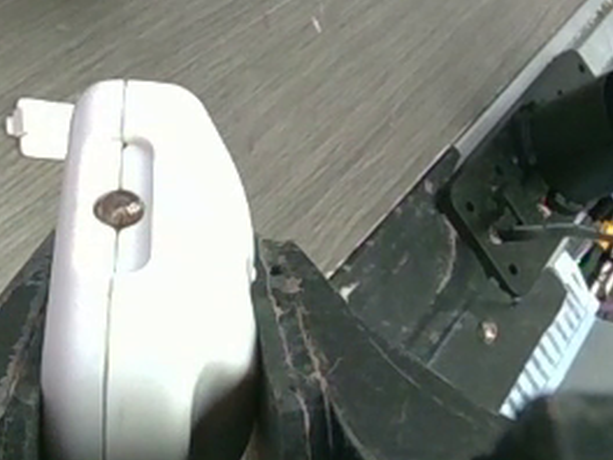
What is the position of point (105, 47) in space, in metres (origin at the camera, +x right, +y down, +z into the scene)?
(-0.086, -0.078, 0.418)

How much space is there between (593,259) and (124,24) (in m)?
0.324

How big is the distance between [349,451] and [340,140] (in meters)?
0.434

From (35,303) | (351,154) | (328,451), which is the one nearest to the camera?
(328,451)

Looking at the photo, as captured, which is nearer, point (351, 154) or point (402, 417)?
point (402, 417)

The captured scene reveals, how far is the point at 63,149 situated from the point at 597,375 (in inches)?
13.20

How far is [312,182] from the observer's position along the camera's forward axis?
1.567 feet

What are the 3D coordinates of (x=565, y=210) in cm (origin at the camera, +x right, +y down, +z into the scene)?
(14.4, -1.3, 58.6)

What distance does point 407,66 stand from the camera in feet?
1.827

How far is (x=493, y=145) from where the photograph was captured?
0.568 m

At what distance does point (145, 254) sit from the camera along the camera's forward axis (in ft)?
0.312

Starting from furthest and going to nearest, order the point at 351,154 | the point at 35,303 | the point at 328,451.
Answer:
the point at 351,154 → the point at 35,303 → the point at 328,451

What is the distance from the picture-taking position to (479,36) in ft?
2.026

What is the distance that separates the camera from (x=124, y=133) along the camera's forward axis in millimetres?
105

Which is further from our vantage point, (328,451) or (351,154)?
(351,154)

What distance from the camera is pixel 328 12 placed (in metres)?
0.526

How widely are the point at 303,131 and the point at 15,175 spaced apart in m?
0.160

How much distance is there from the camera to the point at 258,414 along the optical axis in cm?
10.1

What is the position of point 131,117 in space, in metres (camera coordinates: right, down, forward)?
(-0.019, -0.012, 0.107)

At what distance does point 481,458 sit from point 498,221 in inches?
20.29

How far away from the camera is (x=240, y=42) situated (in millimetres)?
475

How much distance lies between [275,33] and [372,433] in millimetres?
431
